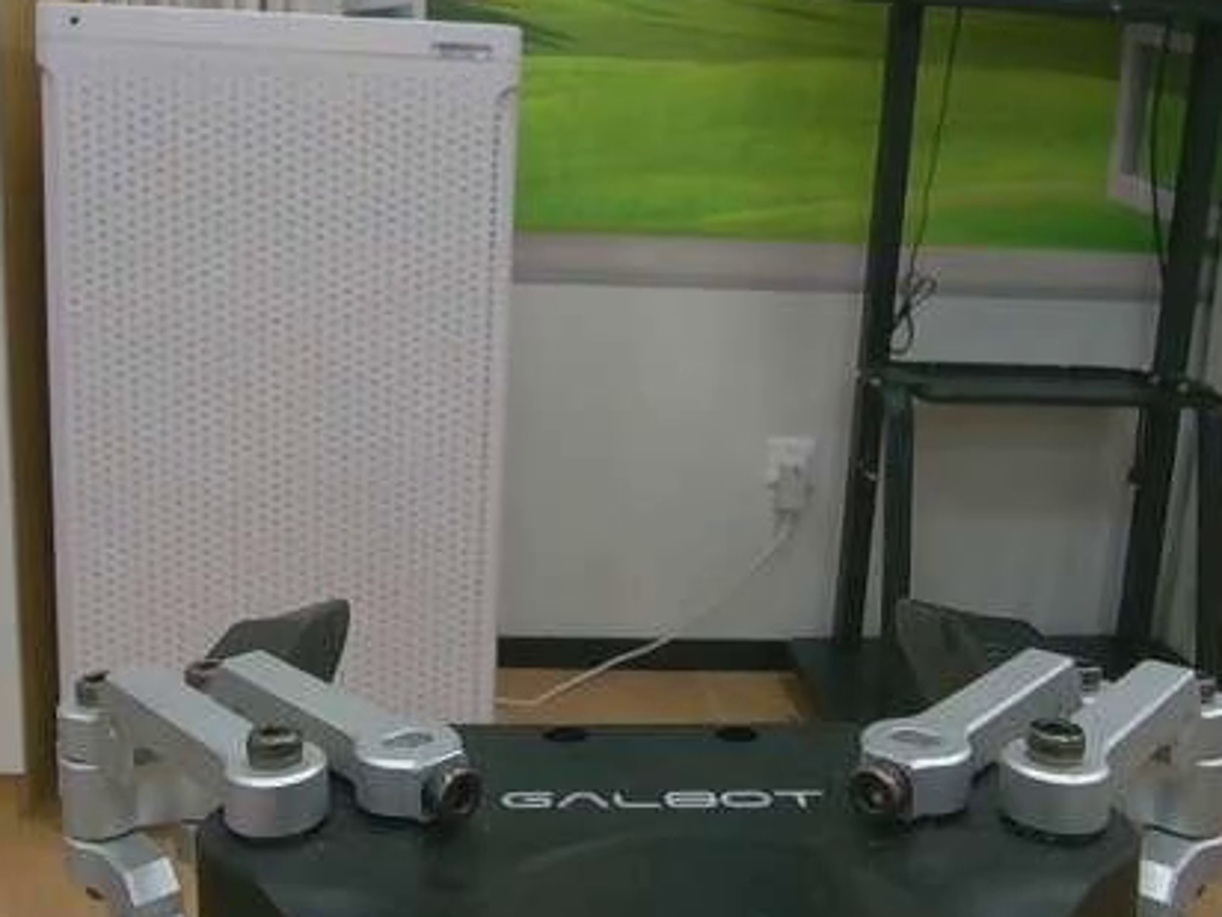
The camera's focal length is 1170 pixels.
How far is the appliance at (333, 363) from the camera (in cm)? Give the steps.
True size: about 53.7 cm
Opposite edges: (52, 354), (505, 370)
Size in the image = sqrt((505 - 52)^2 + (370 - 354)^2) = 453 px
Distance from the camera = focal length * true size / size in the image = 1170 * 53.7 / 453 = 138.7 cm
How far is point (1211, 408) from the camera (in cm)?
179.1
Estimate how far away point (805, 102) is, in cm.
190.6
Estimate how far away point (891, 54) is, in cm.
177.7
